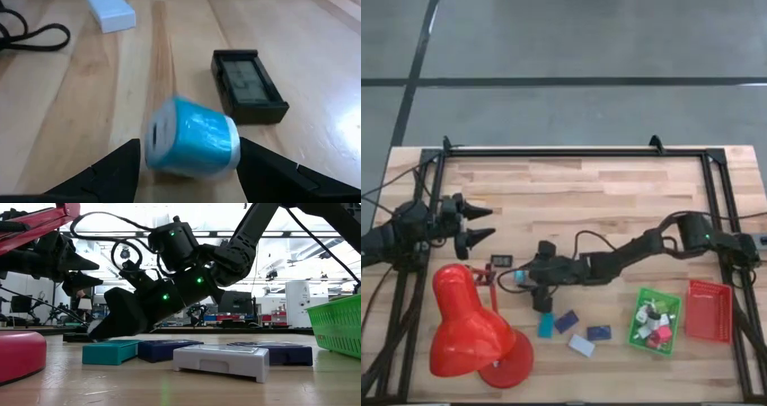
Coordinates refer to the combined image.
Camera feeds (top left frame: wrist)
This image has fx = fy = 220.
What forward advance puts the fingertips level with the display near (247, 84)? 46 mm.
left/right + up/down from the gripper's centerline to the display near (247, 84) Right 39 mm, up 22 mm.
